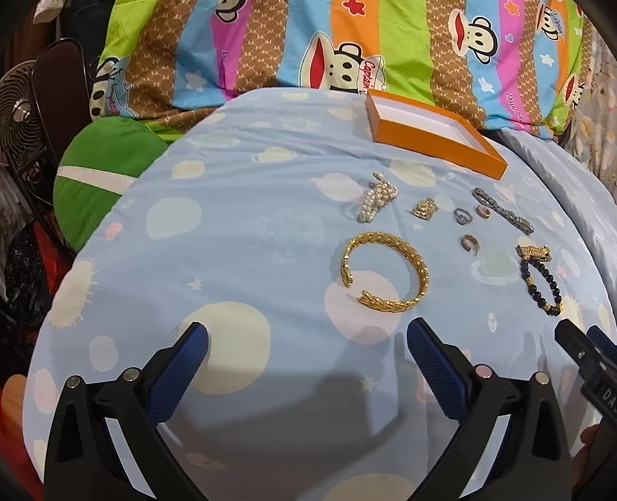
the striped cartoon-monkey blanket seen at (305, 45) camera depth (inches):
17.2
the orange box seen at (428, 133) depth (from camera) (inches):
10.0
distance camera to the spot at (271, 137) (inches):
10.3
foreground pick, the spot at (384, 278) vs the spot at (153, 209):
spot at (384, 278)
lens-to-spot at (470, 214) distance (inches):
8.0
the spot at (344, 88) depth (inches):
18.7
distance from camera to the spot at (360, 220) (inches):
7.2
Euclidean distance the spot at (344, 88) to the spot at (271, 137) (inches):
13.8
